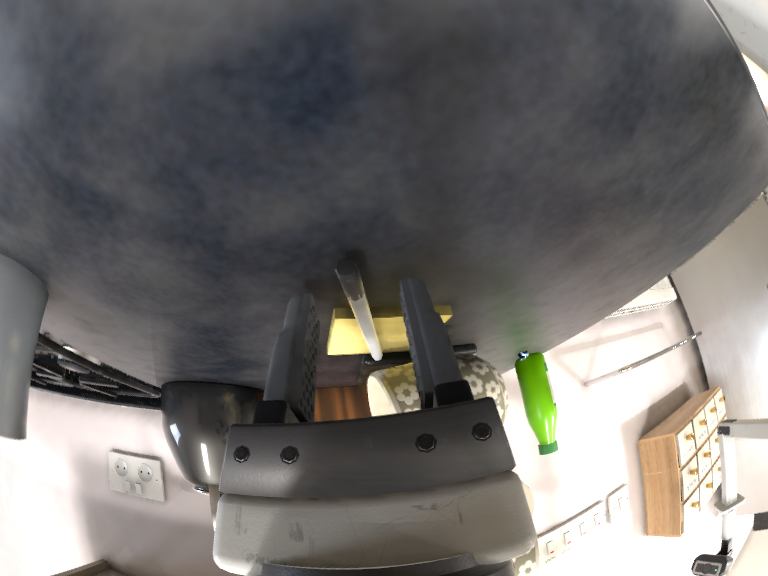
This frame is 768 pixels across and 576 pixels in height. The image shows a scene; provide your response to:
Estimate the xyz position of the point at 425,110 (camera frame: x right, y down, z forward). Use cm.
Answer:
(1.1, -4.6, 6.7)

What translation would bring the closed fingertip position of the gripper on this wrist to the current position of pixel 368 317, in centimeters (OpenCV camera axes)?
(0.3, 0.9, 1.9)

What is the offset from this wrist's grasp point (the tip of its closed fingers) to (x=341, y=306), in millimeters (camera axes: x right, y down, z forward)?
(-12, 5, 35)

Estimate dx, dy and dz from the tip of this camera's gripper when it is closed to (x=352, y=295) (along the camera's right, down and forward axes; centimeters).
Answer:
(-0.2, -0.2, -0.9)

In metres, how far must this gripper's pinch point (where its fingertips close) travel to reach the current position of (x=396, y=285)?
0.03

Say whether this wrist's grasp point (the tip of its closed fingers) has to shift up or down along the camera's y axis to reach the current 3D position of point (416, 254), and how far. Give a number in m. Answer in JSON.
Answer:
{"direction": "up", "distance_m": 0.020}

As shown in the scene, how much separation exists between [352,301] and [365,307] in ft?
0.04

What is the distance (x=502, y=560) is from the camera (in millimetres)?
37

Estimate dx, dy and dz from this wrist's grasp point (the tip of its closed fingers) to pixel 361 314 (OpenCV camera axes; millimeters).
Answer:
(1, 7, 11)

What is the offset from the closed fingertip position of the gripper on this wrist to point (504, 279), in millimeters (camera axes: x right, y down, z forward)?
(80, -10, 32)

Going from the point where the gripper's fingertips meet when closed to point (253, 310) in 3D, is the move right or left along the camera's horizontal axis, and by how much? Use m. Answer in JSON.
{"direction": "left", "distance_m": 0.061}

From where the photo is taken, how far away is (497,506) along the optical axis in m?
0.04

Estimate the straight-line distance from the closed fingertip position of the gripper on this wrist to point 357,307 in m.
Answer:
0.005

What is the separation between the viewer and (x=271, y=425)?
0.07 metres

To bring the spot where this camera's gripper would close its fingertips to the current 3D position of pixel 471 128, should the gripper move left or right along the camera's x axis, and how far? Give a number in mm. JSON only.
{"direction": "right", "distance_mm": 36}

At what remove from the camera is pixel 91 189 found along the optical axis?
6.1cm

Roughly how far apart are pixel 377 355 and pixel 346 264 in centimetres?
11.8

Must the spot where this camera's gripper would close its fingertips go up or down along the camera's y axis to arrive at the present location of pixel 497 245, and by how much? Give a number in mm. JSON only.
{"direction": "up", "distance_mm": 25}

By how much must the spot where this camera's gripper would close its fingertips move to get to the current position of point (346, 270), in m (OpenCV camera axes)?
(-0.002, -0.012, -0.022)
